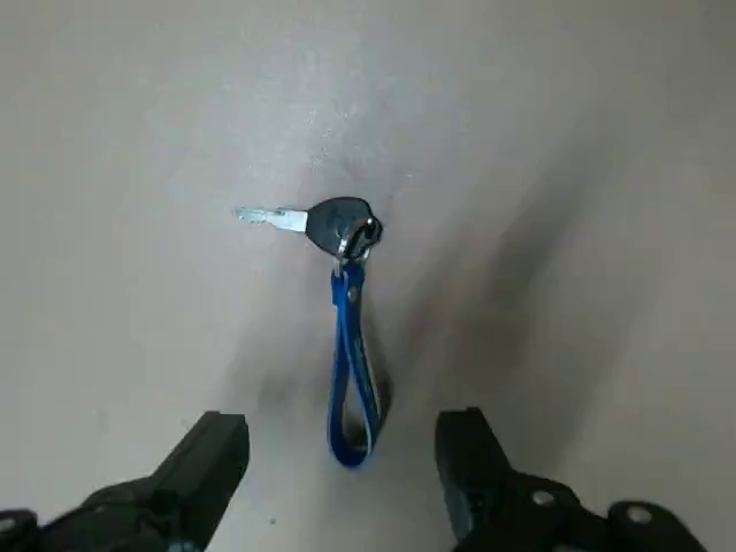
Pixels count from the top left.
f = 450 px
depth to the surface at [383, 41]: 0.20m
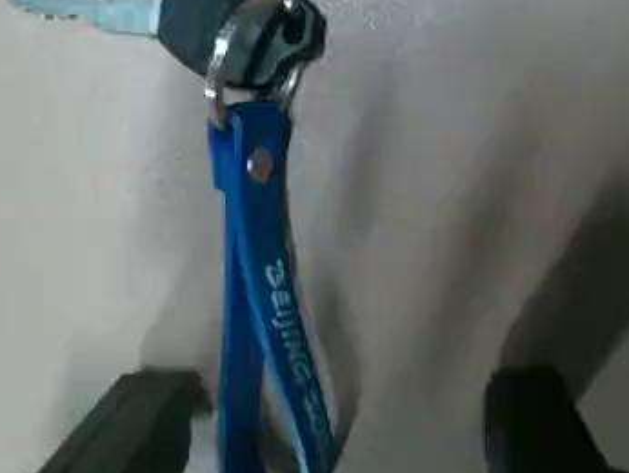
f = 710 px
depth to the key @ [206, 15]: 0.14m
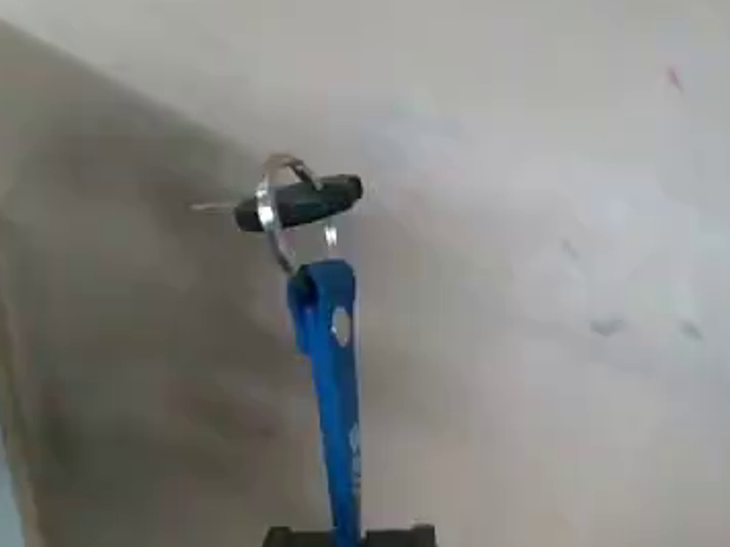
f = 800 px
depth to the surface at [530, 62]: 0.32m
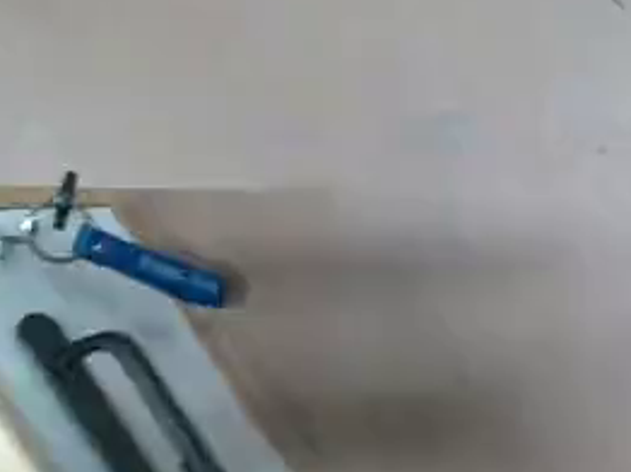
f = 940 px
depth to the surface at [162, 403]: 0.39m
